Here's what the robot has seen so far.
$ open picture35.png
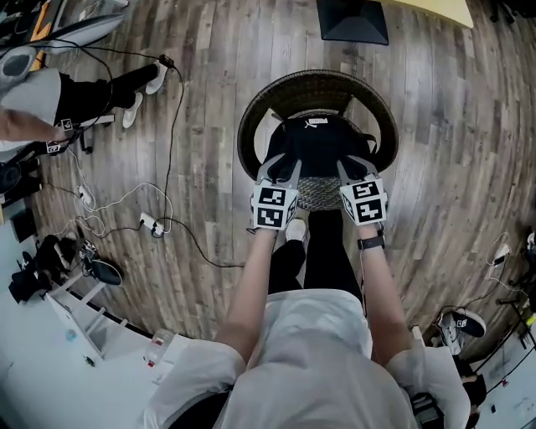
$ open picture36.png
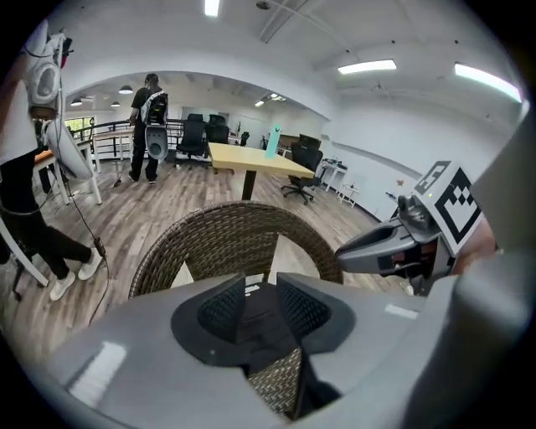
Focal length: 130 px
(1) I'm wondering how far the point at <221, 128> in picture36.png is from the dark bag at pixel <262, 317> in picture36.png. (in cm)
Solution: Roughly 245 centimetres in a straight line.
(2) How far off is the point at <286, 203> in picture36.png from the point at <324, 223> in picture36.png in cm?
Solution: approx 69 centimetres
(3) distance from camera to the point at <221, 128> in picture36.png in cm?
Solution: The depth is 186 centimetres.
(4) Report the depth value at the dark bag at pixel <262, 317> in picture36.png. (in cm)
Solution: About 29 centimetres.
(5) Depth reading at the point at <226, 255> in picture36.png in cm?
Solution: 33 centimetres from the camera.
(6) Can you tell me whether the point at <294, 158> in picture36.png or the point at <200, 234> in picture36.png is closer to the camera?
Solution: The closer one is the point at <200, 234> in picture36.png.
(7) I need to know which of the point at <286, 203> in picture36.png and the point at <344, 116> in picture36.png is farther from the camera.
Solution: It would be the point at <344, 116> in picture36.png.
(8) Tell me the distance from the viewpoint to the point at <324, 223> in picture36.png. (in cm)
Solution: Maybe 182 centimetres.
